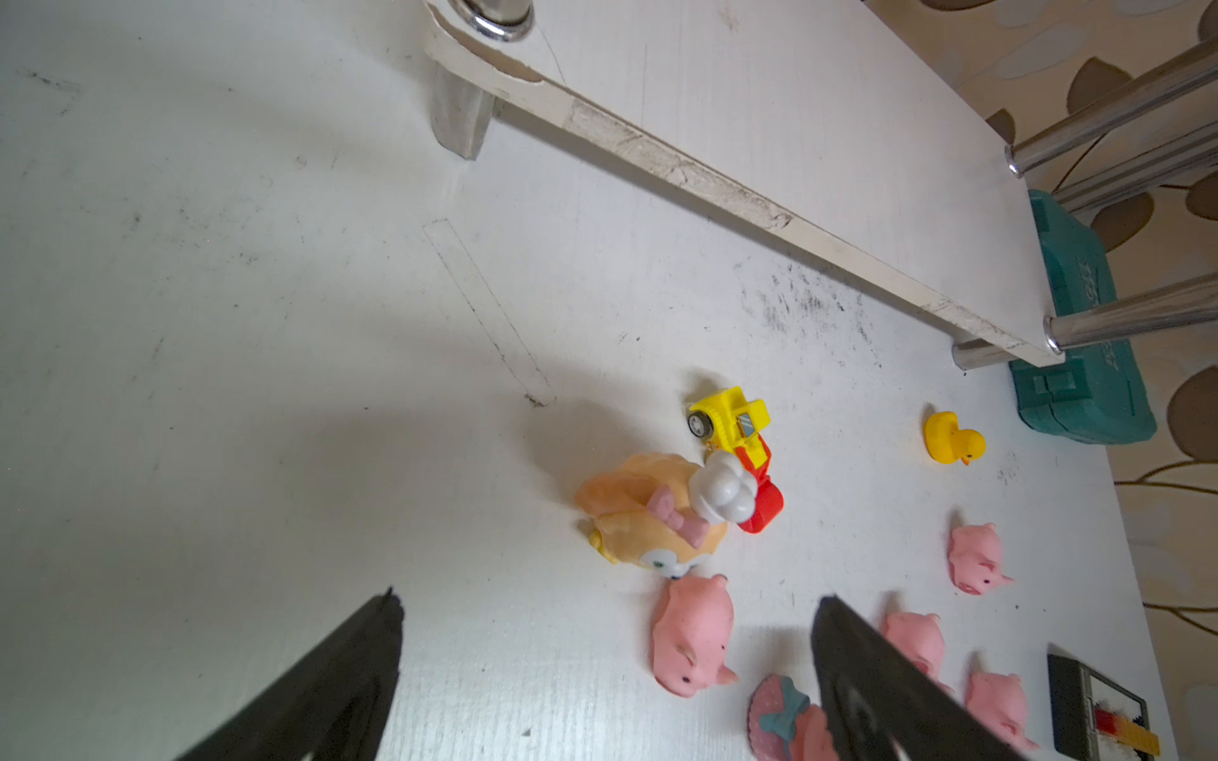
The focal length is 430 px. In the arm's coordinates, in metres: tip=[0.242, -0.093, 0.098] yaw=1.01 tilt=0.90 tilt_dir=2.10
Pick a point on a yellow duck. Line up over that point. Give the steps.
Yellow duck: pixel (953, 445)
Spot straight below the gripper: (495, 576)
Error right in the picture ≈ 0.342 m
Error up in the picture ≈ 0.068 m
Picture right, in the arm's axes = (cos(yaw), sin(yaw)) = (cos(1.01), sin(1.01)) = (0.532, 0.847)
Picture up, in the arm's axes = (-sin(yaw), cos(yaw)) = (-0.847, 0.532)
Move = error right * picture right + error up * picture up = 0.342 * (0.532, 0.847) + 0.068 * (-0.847, 0.532) = (0.124, 0.326) m
Target = tip + move = (0.242, -0.093) + (0.124, 0.326) = (0.366, 0.233) m
Distance to move = sqrt(0.124^2 + 0.326^2) = 0.349 m
Lined up already (within 0.02 m)? 0.349 >= 0.02, so no
